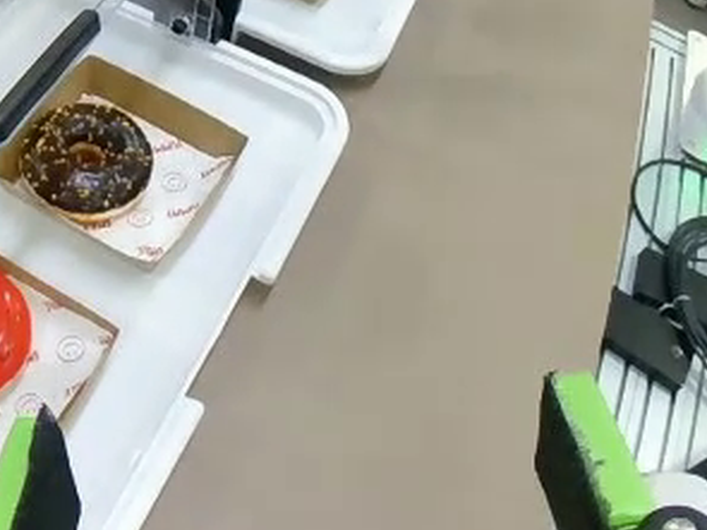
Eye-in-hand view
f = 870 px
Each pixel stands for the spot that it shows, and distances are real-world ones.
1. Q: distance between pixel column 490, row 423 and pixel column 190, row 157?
About 0.288 metres
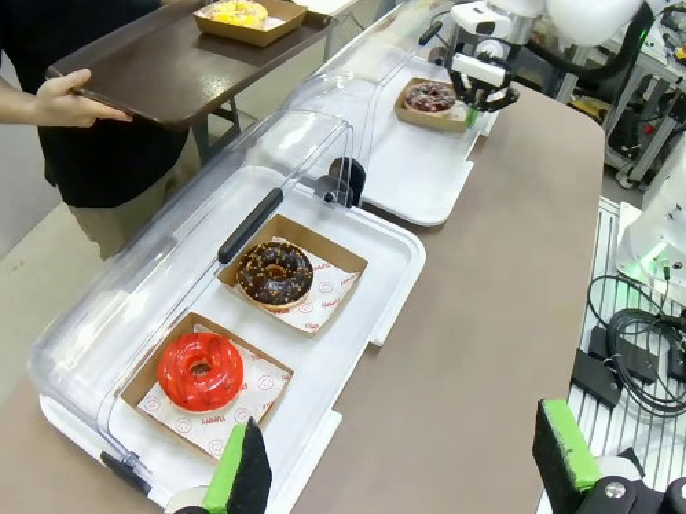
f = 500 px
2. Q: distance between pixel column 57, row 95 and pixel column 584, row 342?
About 0.910 metres
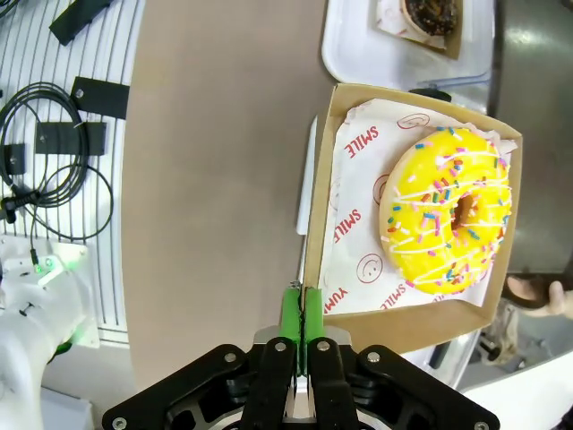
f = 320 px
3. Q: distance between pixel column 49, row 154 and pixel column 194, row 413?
About 0.598 metres
